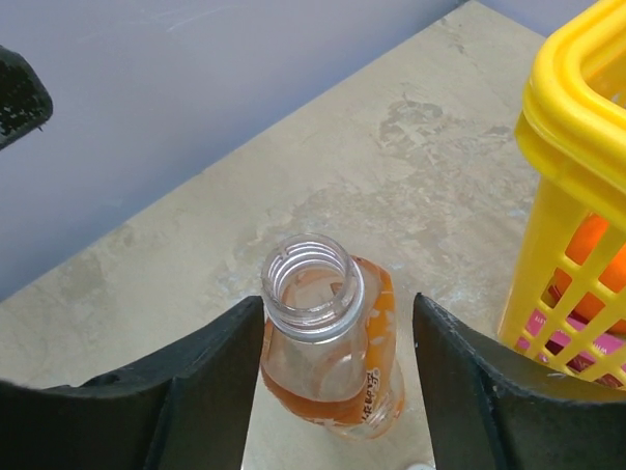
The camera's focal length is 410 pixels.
Is a right pan the correct fix for the yellow basket @ (x=591, y=123) being off-centre?
Yes
Which half of the photo should I crop off to remove the part of the yellow basket @ (x=591, y=123), right or left?
Right
